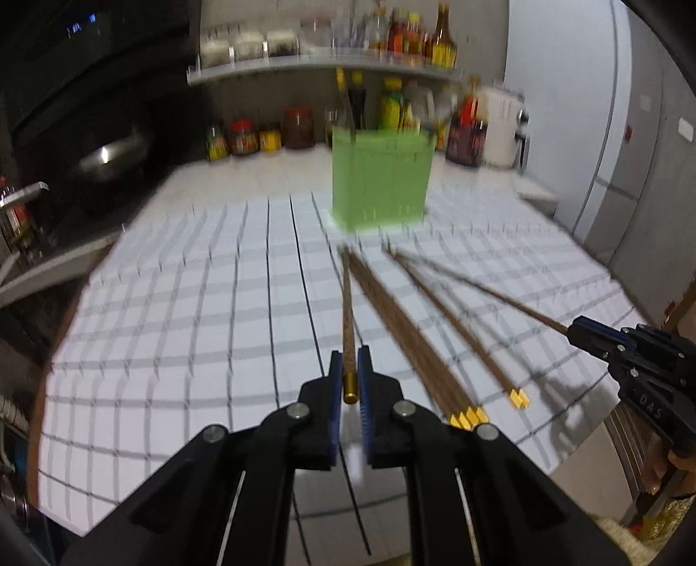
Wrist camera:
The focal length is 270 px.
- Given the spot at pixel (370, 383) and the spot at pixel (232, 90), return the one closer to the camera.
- The spot at pixel (370, 383)
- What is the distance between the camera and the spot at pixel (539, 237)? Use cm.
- 40.6 cm
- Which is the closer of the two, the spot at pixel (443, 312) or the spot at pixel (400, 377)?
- The spot at pixel (400, 377)
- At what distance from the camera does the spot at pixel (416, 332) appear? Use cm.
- 24.4 cm
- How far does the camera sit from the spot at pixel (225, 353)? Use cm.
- 22.1 cm
